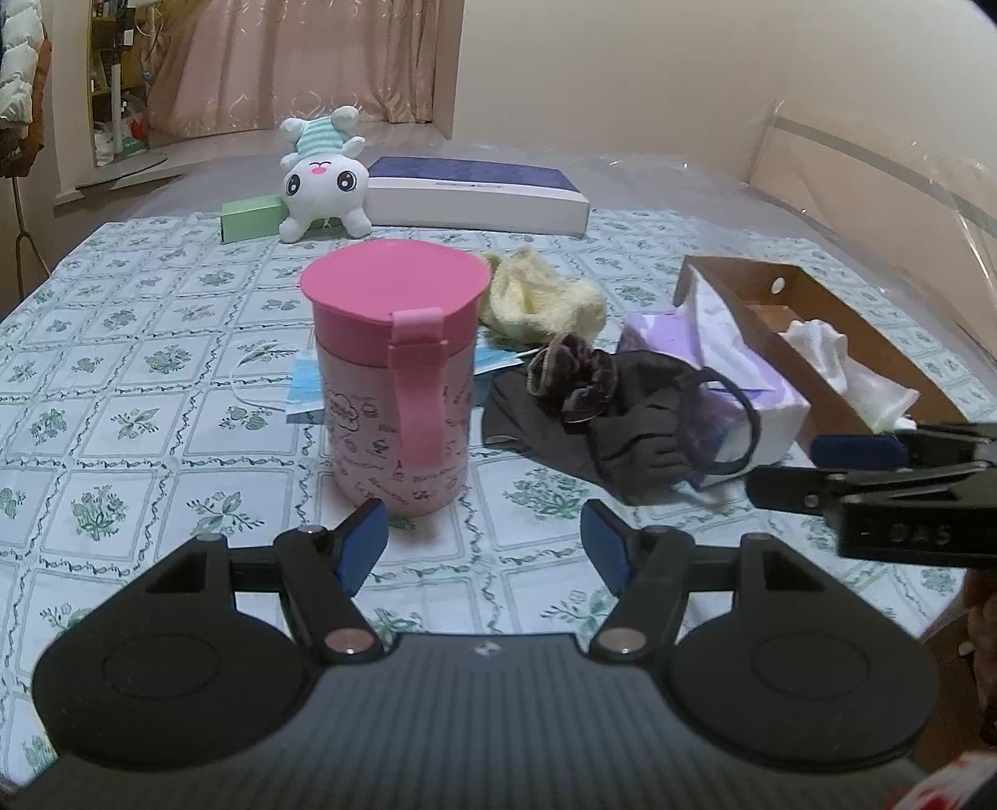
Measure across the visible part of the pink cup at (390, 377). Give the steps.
Real span ≈ 7.8 cm
Edges: (319, 369), (472, 387)
Span in pixels = √((472 − 319)² + (387 − 369)²) = 154 px
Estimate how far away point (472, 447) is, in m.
0.316
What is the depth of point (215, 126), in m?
1.618
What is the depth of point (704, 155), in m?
1.463
